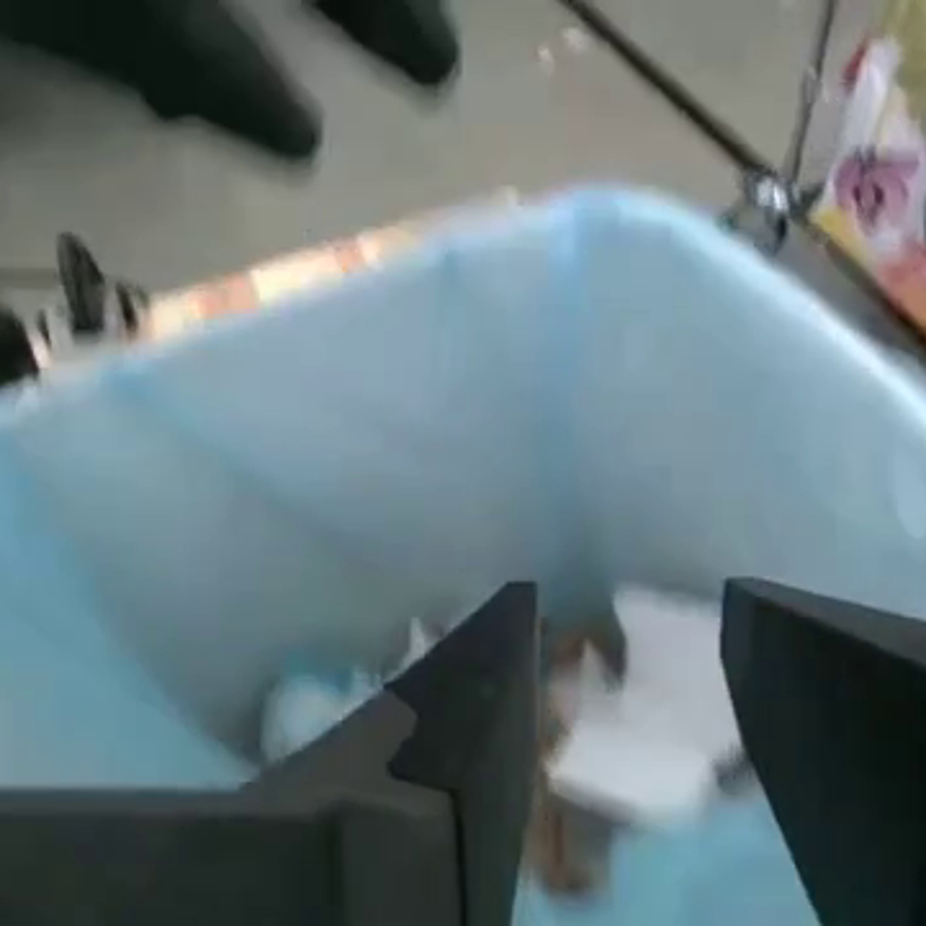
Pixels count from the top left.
How far is the fingertip position from the bin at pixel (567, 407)?
A: 0.086 m
B: 0.166 m
C: 0.044 m

B: 0.166 m

